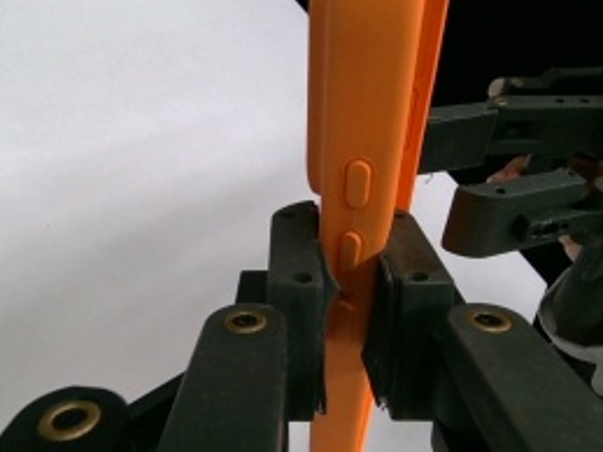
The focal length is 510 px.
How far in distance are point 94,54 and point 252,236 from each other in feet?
0.498

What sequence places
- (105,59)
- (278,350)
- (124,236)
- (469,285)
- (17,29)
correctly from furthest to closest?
1. (469,285)
2. (105,59)
3. (17,29)
4. (124,236)
5. (278,350)

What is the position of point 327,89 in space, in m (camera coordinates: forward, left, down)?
(0.079, -0.004, -0.021)

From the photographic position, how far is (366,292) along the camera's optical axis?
0.096 metres

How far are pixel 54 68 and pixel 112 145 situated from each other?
0.190 feet

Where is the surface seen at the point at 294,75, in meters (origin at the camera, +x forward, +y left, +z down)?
(0.463, 0.006, -0.135)

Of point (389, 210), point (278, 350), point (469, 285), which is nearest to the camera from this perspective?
point (278, 350)

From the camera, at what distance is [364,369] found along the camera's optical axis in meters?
0.106

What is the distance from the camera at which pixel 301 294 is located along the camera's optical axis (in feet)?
0.266

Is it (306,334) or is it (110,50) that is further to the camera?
(110,50)

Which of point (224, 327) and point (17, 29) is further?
point (17, 29)

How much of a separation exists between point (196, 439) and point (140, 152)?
269mm

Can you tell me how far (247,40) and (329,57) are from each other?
39.8 centimetres

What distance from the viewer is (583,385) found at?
0.195 ft

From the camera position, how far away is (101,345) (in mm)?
220

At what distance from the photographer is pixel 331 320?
10.0 cm

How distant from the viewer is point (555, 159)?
0.680 feet

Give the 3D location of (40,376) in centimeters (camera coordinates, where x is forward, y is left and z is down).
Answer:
(19.9, 10.4, 6.0)

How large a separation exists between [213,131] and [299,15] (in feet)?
0.842

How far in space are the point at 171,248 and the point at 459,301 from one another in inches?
8.34

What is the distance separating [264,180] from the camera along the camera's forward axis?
0.352 m

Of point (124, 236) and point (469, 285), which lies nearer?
point (124, 236)

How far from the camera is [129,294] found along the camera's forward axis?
243 mm
